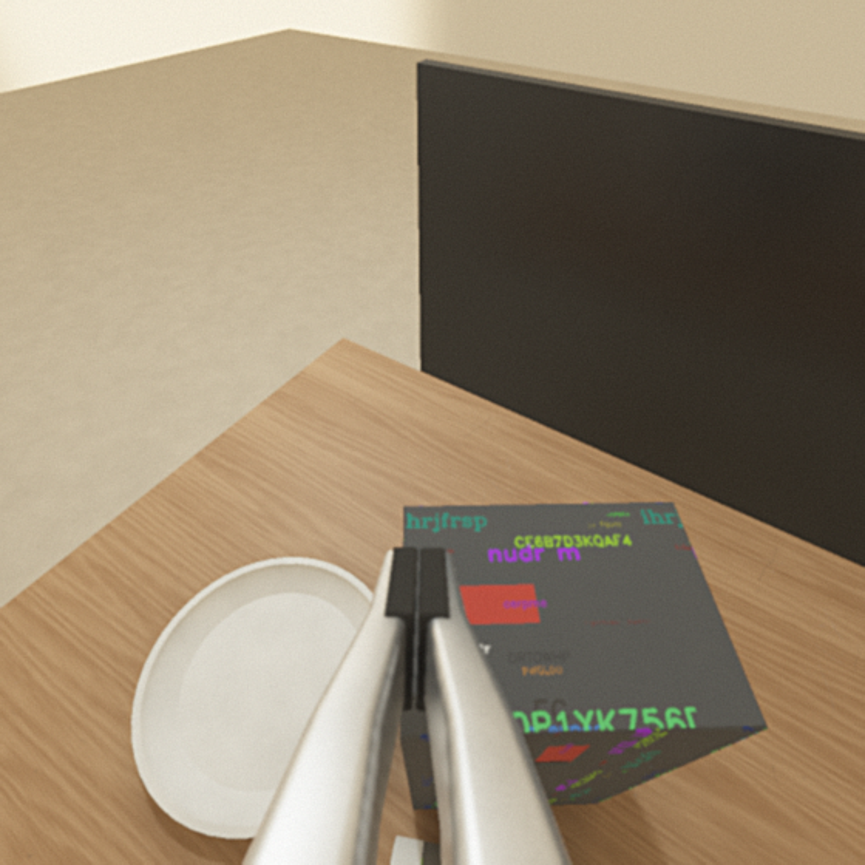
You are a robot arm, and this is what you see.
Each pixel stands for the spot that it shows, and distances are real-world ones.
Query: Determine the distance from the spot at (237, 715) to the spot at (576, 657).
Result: Approx. 10.5 inches
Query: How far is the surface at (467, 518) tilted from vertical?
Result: Approx. 90 deg
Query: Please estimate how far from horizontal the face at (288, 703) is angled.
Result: Approx. 0 deg
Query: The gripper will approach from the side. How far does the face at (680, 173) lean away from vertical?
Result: Approx. 0 deg
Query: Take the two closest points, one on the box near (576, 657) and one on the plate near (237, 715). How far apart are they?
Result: Approx. 0.4 inches
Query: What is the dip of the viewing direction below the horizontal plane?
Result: Approx. 48 deg
